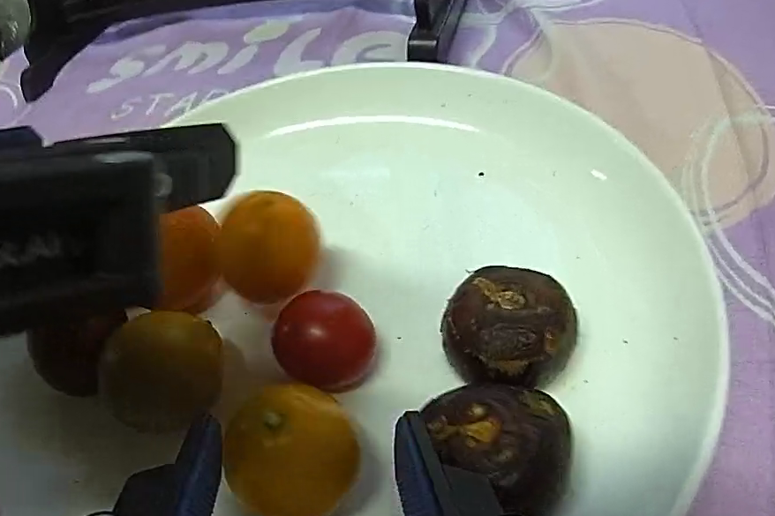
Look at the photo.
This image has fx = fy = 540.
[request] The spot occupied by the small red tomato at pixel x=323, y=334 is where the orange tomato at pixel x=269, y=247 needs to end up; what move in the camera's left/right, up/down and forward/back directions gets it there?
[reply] 1.6 cm to the right, 2.6 cm down, 1.1 cm back
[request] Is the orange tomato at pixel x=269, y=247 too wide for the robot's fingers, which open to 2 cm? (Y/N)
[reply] Y
